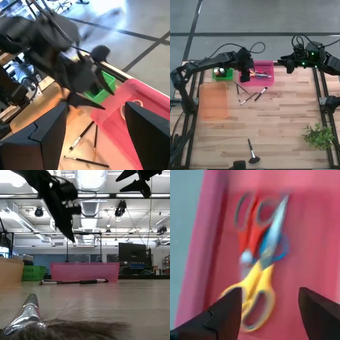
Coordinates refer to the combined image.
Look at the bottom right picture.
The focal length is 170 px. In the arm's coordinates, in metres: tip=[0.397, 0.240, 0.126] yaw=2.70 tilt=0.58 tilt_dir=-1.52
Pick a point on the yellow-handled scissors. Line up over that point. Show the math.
Yellow-handled scissors: at (252, 291)
Going straight down, the gripper lands at: (292, 292)
Error right in the image: about -0.054 m
Error up in the image: about 0.001 m
Image right, in the arm's axes = (cos(yaw), sin(yaw)) = (cos(2.70), sin(2.70)) = (-0.904, 0.427)
Image up, in the arm's axes = (-sin(yaw), cos(yaw)) = (-0.427, -0.904)
Move = error right * image right + error up * image up = -0.054 * (-0.904, 0.427) + 0.001 * (-0.427, -0.904) = (0.048, -0.024) m
New position = tip + move = (0.397, 0.240) + (0.048, -0.024) = (0.445, 0.216) m
Length of the move = sqrt(0.048^2 + (-0.024)^2) = 0.054 m
Lined up before moving (within 0.02 m)? 0.054 >= 0.02, so no
